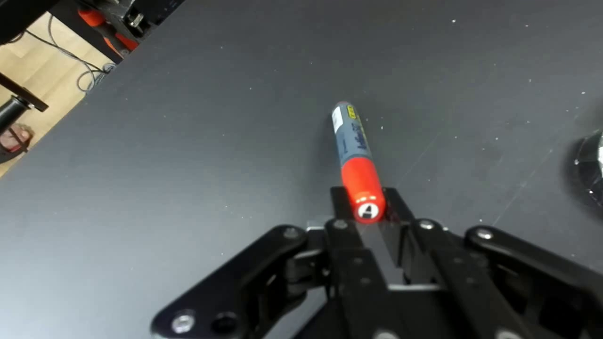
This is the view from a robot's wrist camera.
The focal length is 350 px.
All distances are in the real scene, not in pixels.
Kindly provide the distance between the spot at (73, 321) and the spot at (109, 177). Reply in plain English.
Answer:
Roughly 3.9 inches in a straight line.
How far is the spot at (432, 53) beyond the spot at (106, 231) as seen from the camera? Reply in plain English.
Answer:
That's about 1.6 inches.
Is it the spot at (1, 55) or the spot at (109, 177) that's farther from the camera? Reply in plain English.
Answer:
The spot at (1, 55) lies farther out.
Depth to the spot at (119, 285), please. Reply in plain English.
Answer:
9.2 inches from the camera.
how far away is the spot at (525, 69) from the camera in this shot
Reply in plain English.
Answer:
Its depth is about 11.0 inches.
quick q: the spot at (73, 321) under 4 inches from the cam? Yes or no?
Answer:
no
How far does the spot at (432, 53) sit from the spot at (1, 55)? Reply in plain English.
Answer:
roughly 61.4 inches
